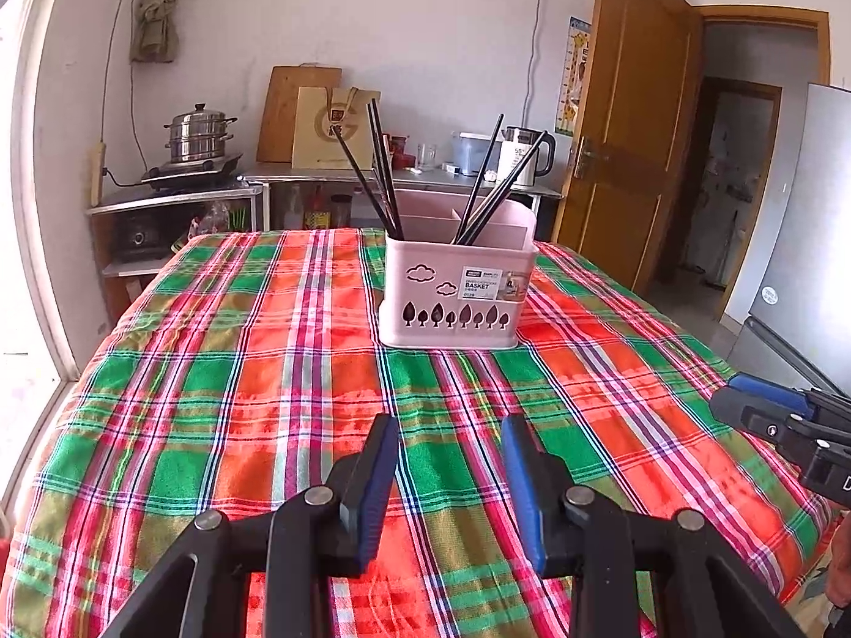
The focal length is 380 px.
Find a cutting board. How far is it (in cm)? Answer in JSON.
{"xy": [274, 145], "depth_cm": 132.4}
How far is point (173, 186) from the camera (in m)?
0.956
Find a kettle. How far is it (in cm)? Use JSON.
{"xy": [516, 142], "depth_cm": 127.0}
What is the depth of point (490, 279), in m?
0.357
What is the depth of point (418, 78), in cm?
141.0
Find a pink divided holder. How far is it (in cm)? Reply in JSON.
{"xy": [448, 294], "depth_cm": 35.9}
